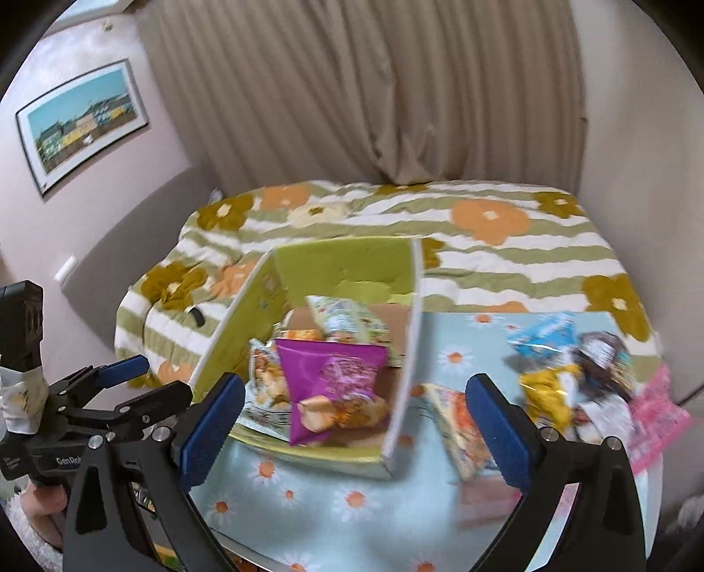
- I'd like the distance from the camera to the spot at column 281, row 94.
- 98.8 cm.
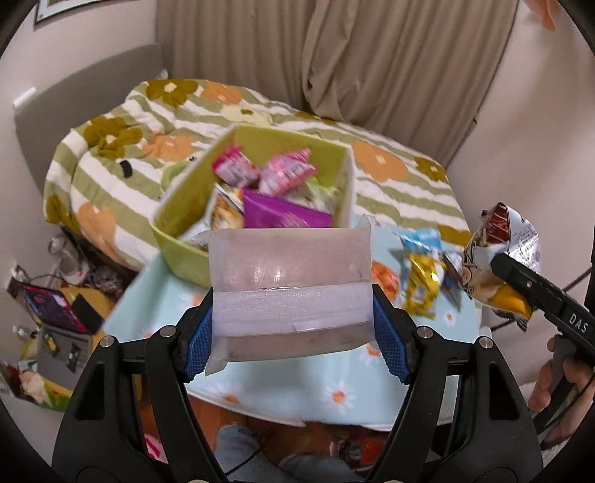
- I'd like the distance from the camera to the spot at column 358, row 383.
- 27.1 cm.
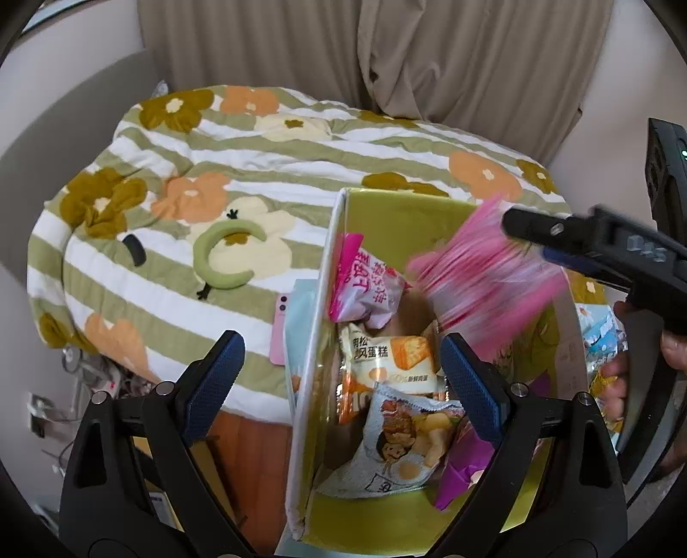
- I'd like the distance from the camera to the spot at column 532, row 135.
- 98.3 cm.
